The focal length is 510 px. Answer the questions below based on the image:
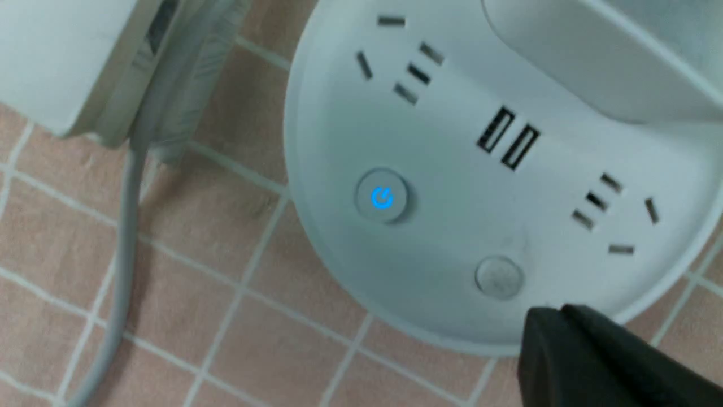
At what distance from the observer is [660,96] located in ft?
0.34

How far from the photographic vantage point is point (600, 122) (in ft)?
0.47

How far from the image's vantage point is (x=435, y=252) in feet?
0.50

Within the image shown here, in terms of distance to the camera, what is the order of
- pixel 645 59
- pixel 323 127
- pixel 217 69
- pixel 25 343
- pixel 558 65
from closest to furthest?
pixel 645 59 < pixel 558 65 < pixel 323 127 < pixel 217 69 < pixel 25 343

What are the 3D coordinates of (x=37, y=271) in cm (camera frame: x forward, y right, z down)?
(19.6, -12.7, 2.2)

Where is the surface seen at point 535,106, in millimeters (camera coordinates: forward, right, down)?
(145, 46, -30)

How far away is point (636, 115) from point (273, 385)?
154mm

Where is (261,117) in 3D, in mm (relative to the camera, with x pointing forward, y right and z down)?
(181, -39, -33)

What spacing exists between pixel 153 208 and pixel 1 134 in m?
0.06

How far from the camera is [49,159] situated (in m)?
0.19

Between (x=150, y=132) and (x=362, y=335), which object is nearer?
(x=150, y=132)

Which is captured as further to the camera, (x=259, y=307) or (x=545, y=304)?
(x=259, y=307)

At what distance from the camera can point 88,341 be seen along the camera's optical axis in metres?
0.20

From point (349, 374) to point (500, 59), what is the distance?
0.408 ft

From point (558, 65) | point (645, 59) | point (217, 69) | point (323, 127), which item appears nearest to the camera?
point (645, 59)

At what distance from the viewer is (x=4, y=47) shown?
0.14m

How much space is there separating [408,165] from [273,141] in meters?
0.06

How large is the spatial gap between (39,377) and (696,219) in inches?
9.45

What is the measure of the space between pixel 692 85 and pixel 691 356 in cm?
13.5

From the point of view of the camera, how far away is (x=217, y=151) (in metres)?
0.18

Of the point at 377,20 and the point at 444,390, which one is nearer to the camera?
the point at 377,20

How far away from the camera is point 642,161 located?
145 mm

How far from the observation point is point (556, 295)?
0.15m
